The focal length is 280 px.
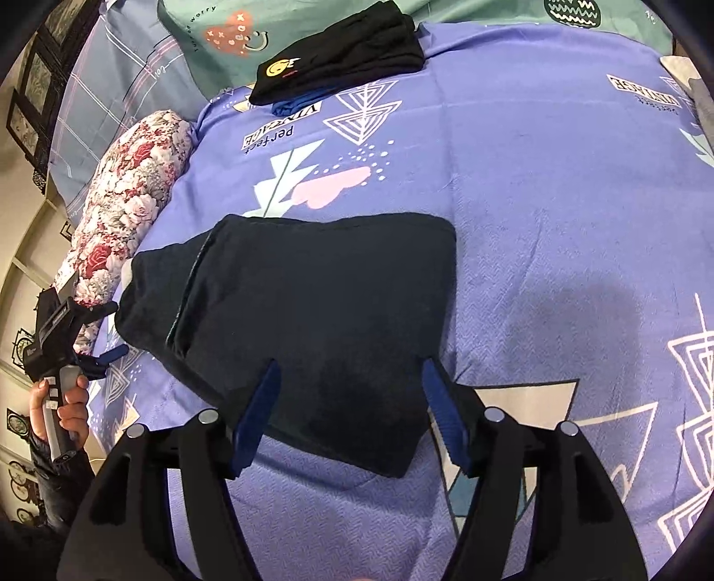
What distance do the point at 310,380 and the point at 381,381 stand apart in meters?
0.039

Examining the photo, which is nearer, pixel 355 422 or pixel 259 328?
pixel 355 422

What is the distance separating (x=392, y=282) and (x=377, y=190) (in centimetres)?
11.6

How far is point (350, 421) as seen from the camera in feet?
0.412

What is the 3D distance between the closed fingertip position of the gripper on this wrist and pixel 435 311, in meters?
0.050

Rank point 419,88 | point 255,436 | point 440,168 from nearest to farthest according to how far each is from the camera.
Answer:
point 255,436, point 440,168, point 419,88

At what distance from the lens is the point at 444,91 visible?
0.251m

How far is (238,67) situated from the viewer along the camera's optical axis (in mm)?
483

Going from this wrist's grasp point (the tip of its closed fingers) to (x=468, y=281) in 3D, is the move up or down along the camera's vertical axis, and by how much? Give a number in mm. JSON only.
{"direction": "up", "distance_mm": 42}

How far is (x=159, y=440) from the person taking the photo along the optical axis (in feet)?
0.203

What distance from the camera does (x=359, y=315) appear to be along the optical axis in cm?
14.5

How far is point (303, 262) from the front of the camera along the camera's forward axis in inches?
6.91

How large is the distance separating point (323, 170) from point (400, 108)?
122 millimetres

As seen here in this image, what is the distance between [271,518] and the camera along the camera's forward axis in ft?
0.369

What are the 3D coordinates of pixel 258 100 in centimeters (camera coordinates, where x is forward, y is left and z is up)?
(34.6, 15.4, 30.7)

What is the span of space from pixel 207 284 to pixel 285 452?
0.143 m

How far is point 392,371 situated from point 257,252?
13.3 centimetres

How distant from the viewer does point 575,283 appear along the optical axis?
12.3 cm

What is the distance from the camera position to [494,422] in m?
0.068

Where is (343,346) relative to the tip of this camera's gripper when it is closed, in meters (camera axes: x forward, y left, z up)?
(0.012, 0.006, 0.008)

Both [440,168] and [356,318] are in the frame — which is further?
[440,168]

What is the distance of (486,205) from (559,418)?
0.479 ft

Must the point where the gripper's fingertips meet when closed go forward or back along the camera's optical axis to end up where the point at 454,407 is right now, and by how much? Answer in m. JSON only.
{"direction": "back", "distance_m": 0.050}

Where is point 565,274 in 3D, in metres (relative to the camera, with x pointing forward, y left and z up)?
(0.128, -0.127, 0.010)

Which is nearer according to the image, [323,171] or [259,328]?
[259,328]

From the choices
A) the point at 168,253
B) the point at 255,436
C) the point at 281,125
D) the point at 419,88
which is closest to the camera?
the point at 255,436

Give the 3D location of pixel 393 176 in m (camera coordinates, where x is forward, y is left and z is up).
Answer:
(0.228, -0.036, 0.102)
